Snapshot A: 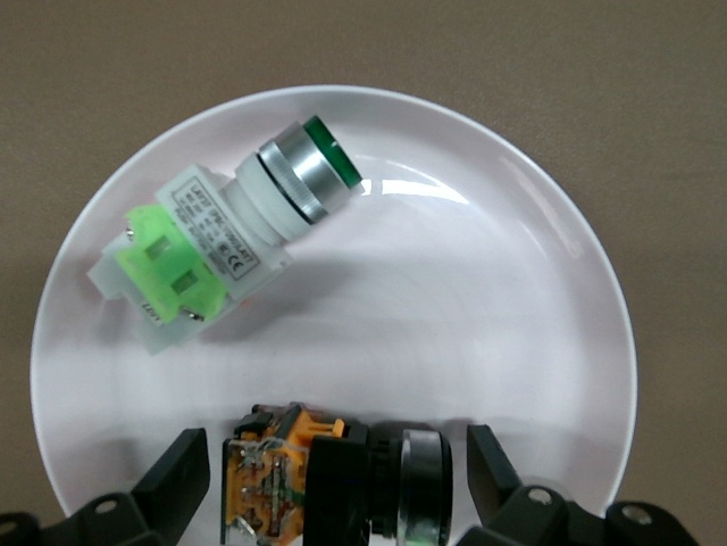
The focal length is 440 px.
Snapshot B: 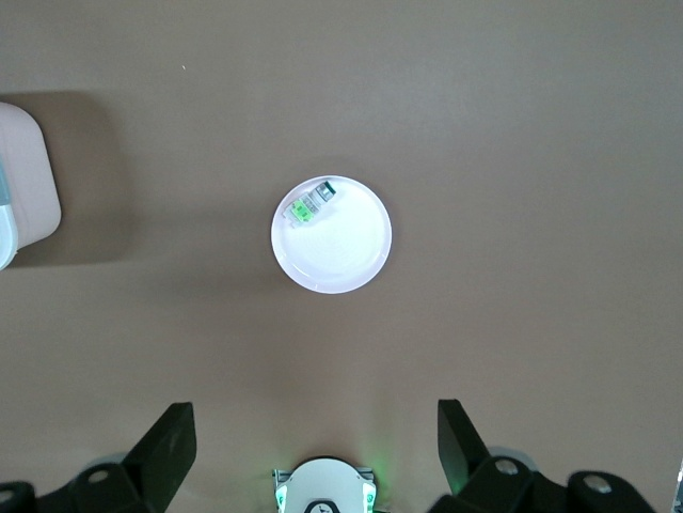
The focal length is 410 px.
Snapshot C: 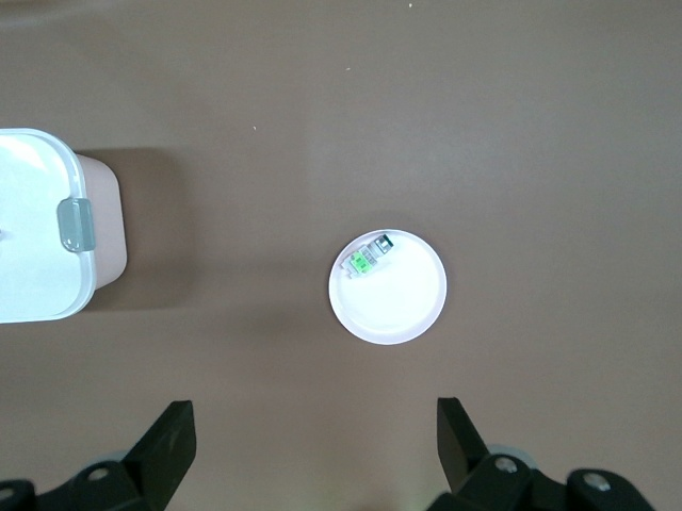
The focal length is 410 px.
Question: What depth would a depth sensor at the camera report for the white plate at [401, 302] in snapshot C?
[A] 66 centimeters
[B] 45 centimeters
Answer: A

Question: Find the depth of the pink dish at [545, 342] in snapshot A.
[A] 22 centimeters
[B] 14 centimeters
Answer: B

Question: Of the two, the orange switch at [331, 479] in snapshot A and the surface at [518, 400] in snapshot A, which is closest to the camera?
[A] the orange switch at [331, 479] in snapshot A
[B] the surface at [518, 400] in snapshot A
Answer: A

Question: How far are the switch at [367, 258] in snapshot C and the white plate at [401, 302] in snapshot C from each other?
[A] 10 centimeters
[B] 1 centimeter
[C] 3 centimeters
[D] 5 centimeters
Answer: A

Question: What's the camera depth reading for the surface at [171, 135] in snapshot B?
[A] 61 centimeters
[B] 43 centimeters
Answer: A

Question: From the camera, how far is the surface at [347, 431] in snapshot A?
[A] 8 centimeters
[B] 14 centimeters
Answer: B

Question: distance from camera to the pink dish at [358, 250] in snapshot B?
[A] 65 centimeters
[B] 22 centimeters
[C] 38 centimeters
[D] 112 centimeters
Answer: A

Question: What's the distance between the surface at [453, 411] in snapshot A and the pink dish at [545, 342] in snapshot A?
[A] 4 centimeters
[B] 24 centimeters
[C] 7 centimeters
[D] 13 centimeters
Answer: A

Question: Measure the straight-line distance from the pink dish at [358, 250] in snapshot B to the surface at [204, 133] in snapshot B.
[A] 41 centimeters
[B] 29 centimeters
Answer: B

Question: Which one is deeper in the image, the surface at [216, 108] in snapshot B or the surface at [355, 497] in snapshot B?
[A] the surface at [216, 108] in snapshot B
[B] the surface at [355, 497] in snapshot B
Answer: B

